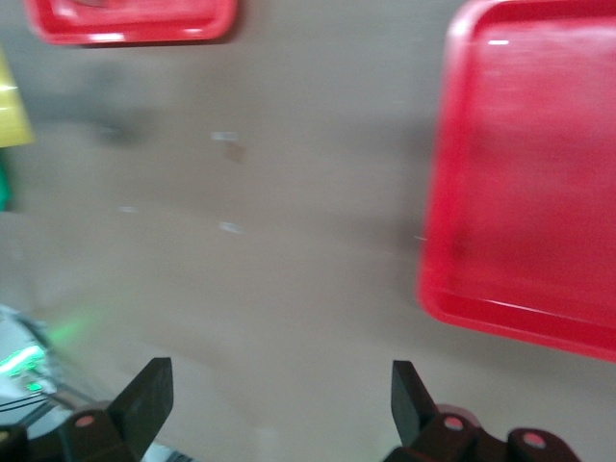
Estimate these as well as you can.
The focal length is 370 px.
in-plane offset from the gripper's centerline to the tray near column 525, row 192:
22.8 centimeters right, 7.5 centimeters up
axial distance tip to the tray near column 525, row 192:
21.5 centimeters
